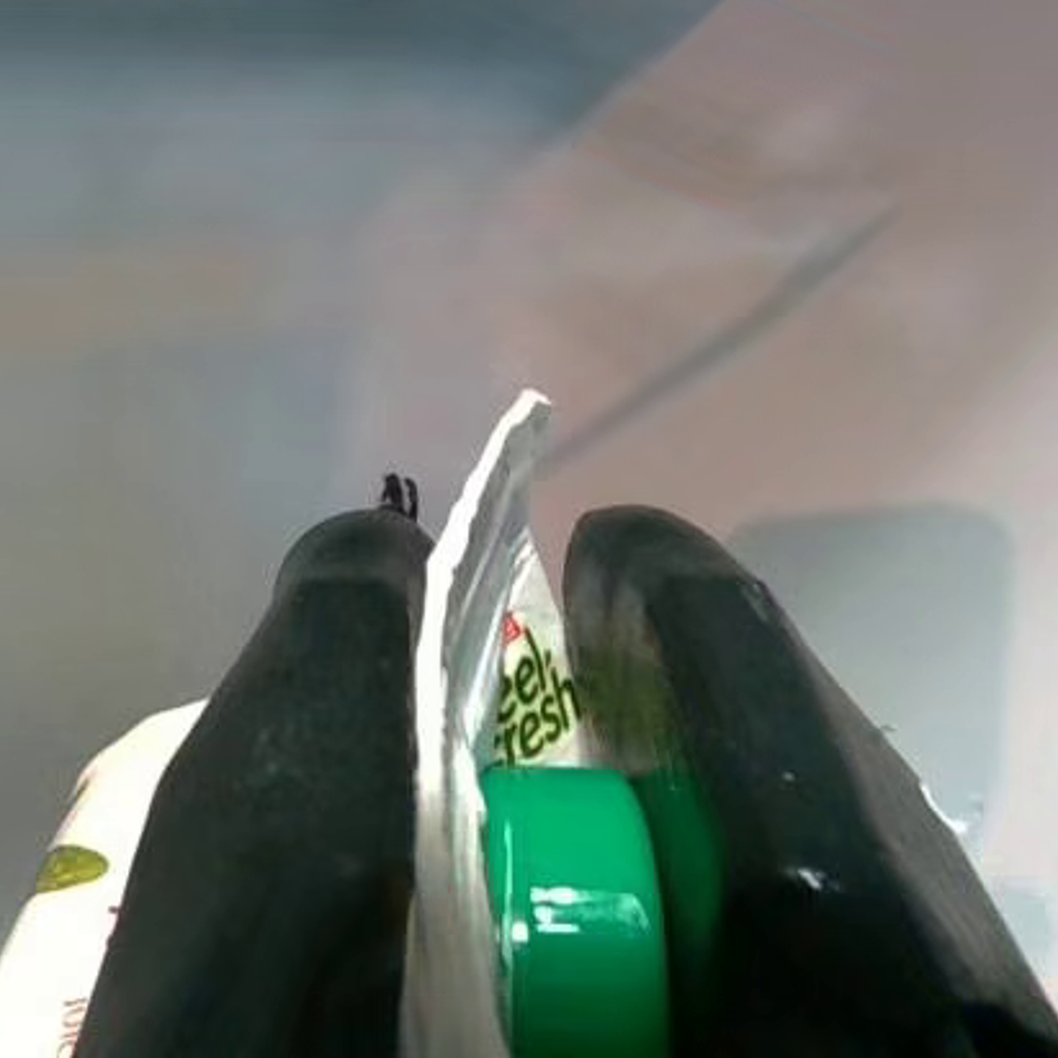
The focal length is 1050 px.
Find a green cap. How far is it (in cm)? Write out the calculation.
Location: (570, 853)
Edge pixels: (495, 917), (659, 907)
Size in pixels = √((659 − 495)² + (917 − 907)²) = 164 px
Physical size ≈ 1.0 cm
Distance = focal length × physical size / size in pixels = 1050 × 1.0 / 164 = 6.4 cm
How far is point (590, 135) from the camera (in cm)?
19.9
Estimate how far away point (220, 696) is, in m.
0.068
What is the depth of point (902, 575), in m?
0.165
